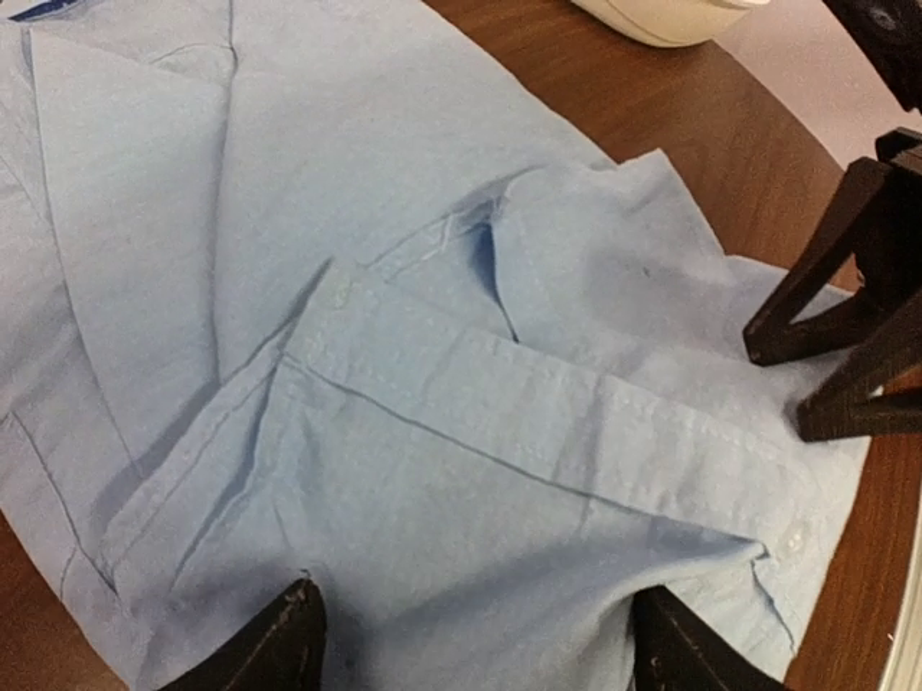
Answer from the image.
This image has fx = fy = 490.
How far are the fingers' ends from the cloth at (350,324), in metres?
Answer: Estimated at 0.073 metres.
